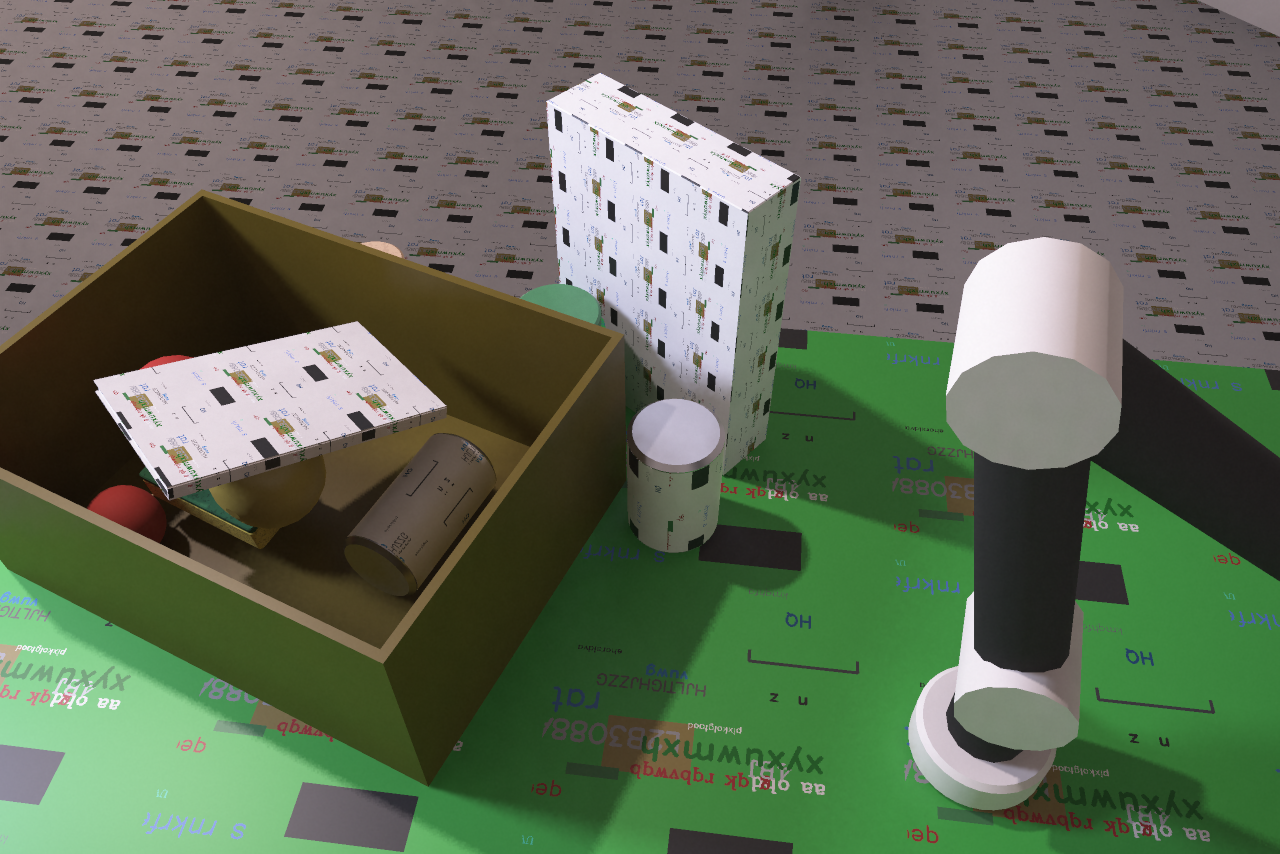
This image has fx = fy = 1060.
depth order the book located at (264, 406) vs the point at (393, 447) - farther: point at (393, 447)
the box located at (675, 250) depth from viewpoint (metres): 0.78
the can located at (420, 514) observed depth (metres): 0.80
larger camera distance the point at (246, 316) or the point at (968, 173): point at (968, 173)
the point at (175, 842) depth from viewpoint (metres): 0.70
